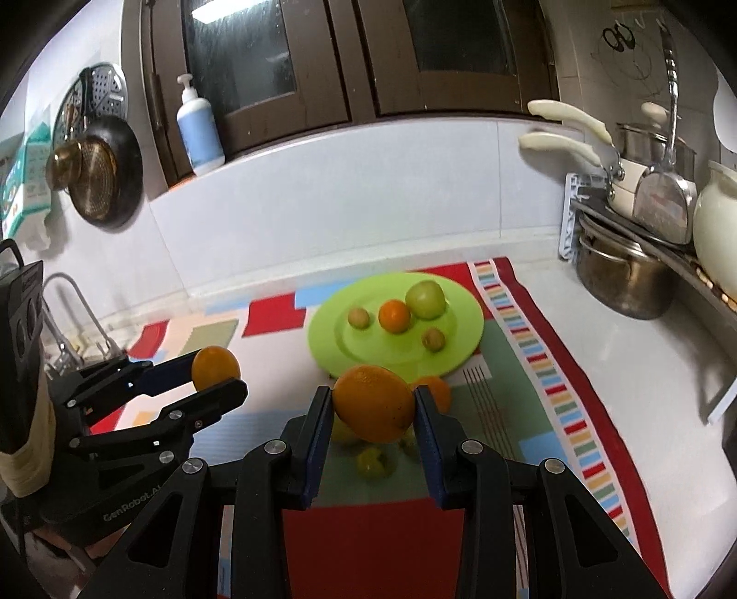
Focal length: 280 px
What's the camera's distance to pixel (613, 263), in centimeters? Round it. 28
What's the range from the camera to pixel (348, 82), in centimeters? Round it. 34
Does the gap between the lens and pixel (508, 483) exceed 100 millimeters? Nope
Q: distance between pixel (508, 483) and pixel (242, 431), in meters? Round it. 0.29
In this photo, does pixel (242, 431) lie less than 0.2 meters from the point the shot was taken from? Nope
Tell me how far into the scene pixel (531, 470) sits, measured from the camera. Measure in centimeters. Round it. 7
